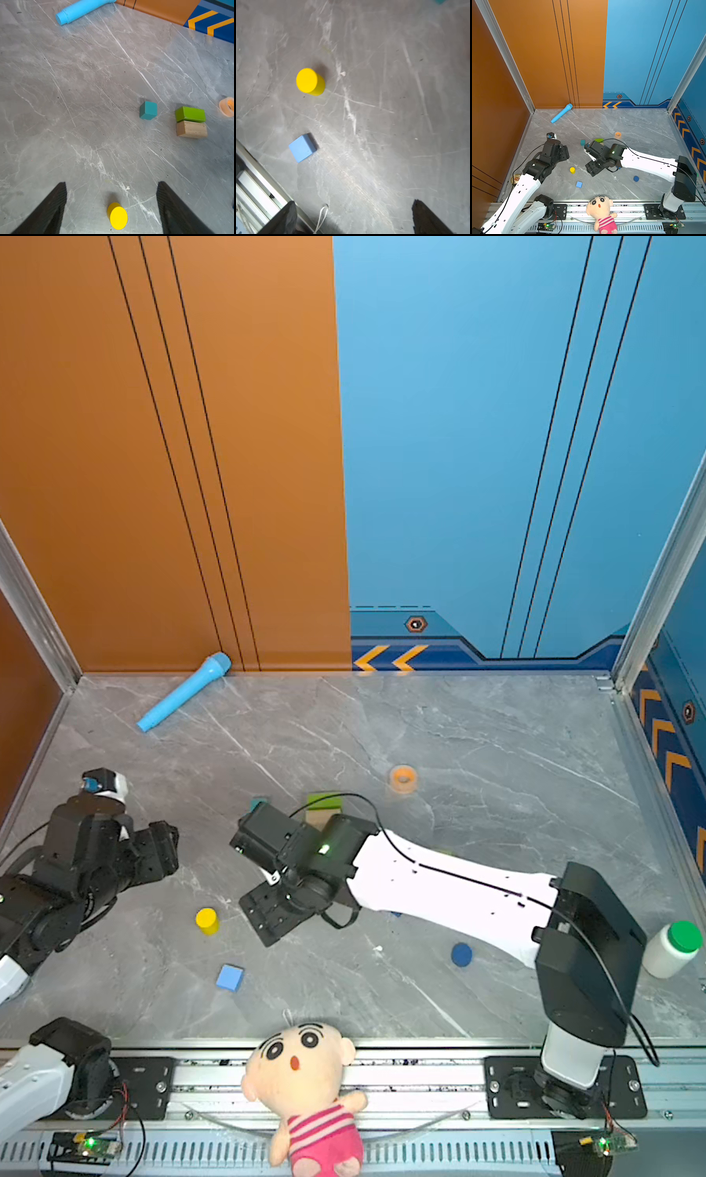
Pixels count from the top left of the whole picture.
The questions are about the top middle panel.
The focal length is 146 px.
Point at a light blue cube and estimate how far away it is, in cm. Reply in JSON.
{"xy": [302, 148], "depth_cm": 21.5}
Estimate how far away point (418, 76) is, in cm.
19.9
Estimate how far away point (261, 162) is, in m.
0.245
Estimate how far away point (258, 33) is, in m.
0.234
